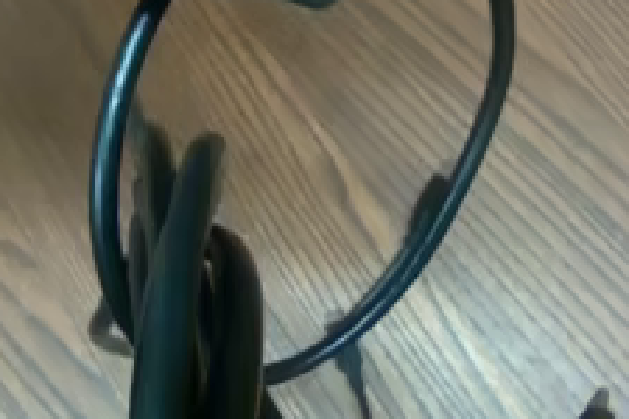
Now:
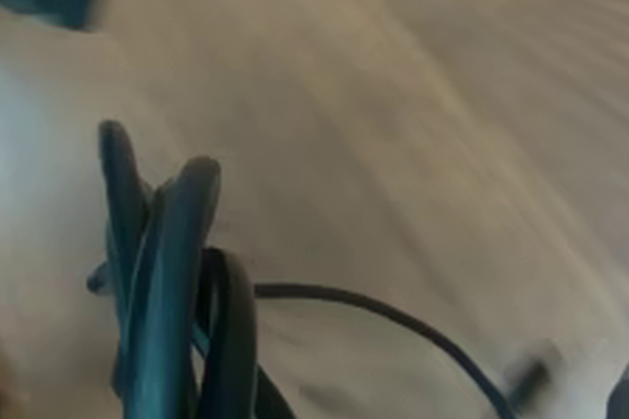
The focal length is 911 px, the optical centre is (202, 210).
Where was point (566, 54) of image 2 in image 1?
out of view
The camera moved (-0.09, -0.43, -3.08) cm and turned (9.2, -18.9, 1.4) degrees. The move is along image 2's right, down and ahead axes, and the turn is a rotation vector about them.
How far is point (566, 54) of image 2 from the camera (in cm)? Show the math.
In image 1: out of view, so can't triangulate
Estimated depth ≈ 51.5 cm
